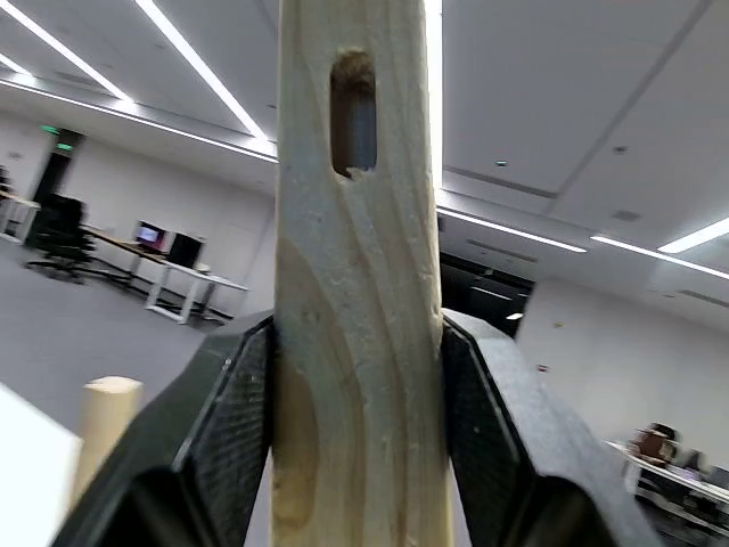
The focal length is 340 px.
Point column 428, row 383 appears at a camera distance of 8.0 centimeters.
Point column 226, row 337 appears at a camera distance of 7.1 centimeters.
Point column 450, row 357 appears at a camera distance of 7.8 centimeters.
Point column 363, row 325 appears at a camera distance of 8.0 centimeters.
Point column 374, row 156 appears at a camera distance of 8.5 centimeters.
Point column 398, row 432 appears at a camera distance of 8.0 centimeters.
